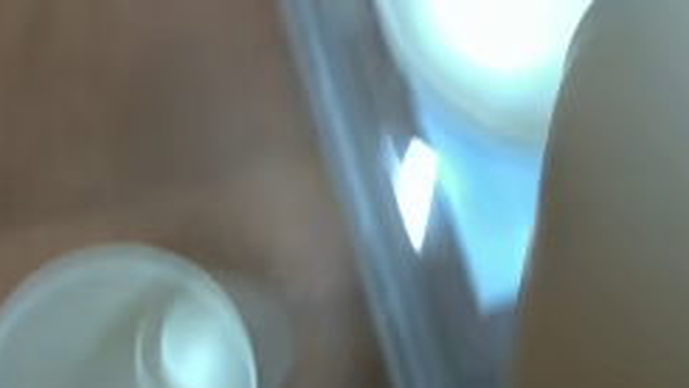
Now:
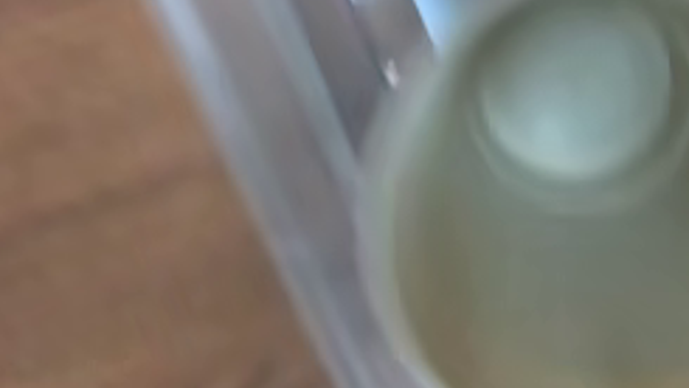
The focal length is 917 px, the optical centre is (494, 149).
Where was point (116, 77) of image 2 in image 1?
[217, 243]
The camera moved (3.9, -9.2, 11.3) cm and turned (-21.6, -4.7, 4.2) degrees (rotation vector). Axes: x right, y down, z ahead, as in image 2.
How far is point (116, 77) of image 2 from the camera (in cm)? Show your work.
Match in image 1: (217, 243)
Lens distortion: small
Corrected for the turn = (217, 243) rotated by (21.6, 4.7, -4.2) degrees = (286, -90)
Parallax in x = 286 - 116 = 170 px
Pixels from centre = 286 - 494 = -208 px
Depth = (focal length * move right - pixels from centre * move ahead) / parallax = (917 * 3.9 - (-208) * 11.3) / 170 = (3576.3 - (-2350.4)) / 170 = 5926.7 / 170 = 34.9 cm
